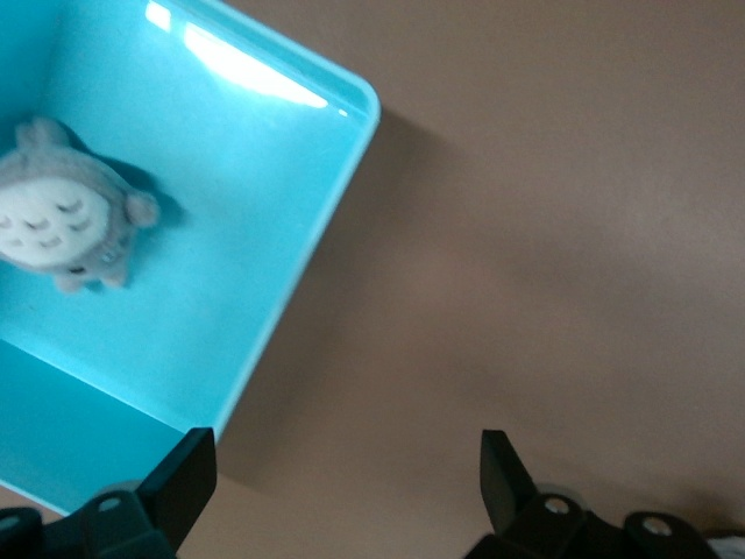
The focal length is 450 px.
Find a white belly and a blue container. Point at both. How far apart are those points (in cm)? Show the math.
White belly: pixel (63, 223), depth ≈ 27.7 cm
Blue container: pixel (232, 175), depth ≈ 31.7 cm
Offset across the image ≈ 10.0 cm
Depth offset = 31.7 - 27.7 = 4.0 cm
Distance = √(offset across the image² + depth offset²) = √(10.0² + 4.0²) = 10.8 cm
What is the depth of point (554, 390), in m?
0.34
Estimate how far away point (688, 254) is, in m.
0.31
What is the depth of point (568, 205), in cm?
30.4
